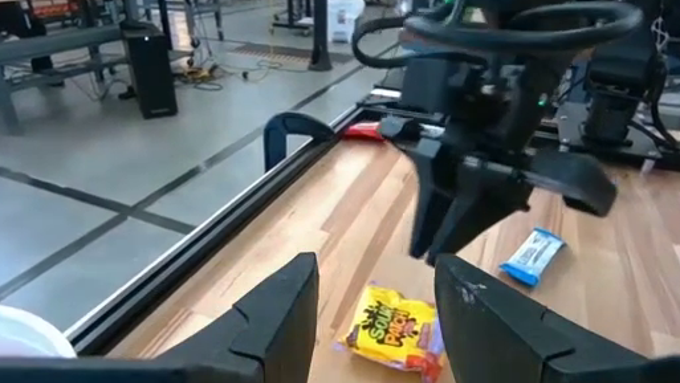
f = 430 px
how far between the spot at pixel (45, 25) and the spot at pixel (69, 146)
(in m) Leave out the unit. 1.18
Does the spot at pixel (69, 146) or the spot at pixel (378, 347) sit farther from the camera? spot at pixel (69, 146)
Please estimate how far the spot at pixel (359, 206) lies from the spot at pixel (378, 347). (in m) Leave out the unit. 0.22
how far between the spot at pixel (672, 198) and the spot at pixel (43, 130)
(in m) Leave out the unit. 3.50
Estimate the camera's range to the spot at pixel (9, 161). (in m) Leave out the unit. 2.53
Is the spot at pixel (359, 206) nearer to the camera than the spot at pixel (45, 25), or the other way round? spot at pixel (359, 206)
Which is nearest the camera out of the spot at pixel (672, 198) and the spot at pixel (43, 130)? spot at pixel (672, 198)
